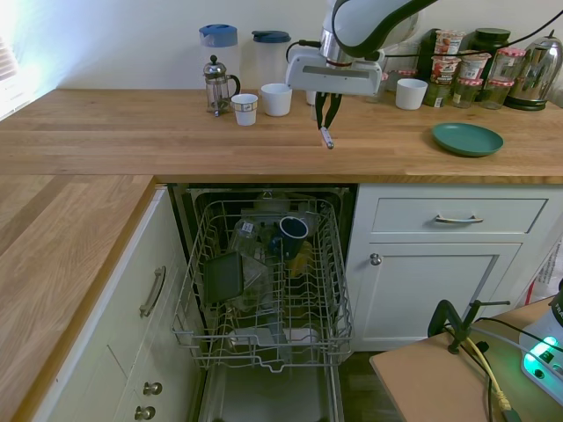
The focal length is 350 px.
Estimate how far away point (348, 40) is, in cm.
54.2
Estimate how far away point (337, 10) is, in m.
0.535
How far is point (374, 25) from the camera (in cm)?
51.2
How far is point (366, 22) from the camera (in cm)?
51.5
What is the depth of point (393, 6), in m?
0.487
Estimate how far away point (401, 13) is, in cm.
48.8
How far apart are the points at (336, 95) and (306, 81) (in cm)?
7.8
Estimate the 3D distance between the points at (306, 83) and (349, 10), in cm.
22.5
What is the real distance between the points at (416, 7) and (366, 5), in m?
0.071
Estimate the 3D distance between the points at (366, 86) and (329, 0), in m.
0.190
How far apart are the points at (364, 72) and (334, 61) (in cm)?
7.5
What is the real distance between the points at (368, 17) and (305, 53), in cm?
20.6
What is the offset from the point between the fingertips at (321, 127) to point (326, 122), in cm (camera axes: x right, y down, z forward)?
1.0, -0.5, -2.0
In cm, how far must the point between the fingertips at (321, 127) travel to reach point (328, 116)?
3.8
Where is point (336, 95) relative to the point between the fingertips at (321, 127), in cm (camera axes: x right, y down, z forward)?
2.5, -5.3, -6.8
